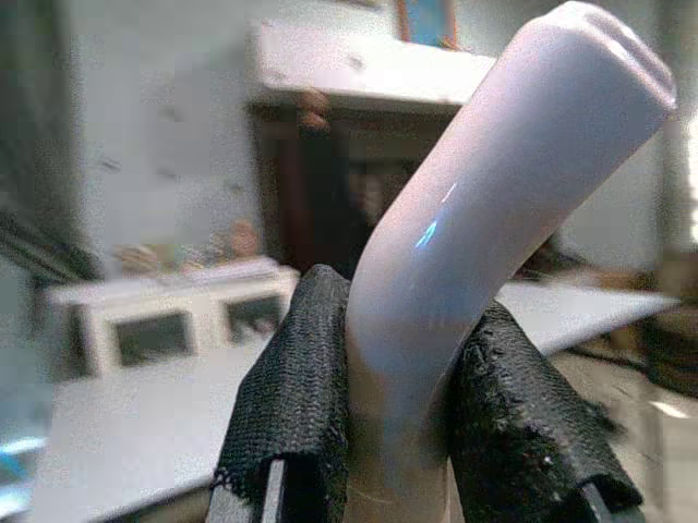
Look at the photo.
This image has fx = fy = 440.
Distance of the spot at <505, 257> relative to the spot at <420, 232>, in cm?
1.3 cm
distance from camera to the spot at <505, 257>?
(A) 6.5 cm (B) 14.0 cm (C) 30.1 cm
A
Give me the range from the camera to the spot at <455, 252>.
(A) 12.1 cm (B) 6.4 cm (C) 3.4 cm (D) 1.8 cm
B
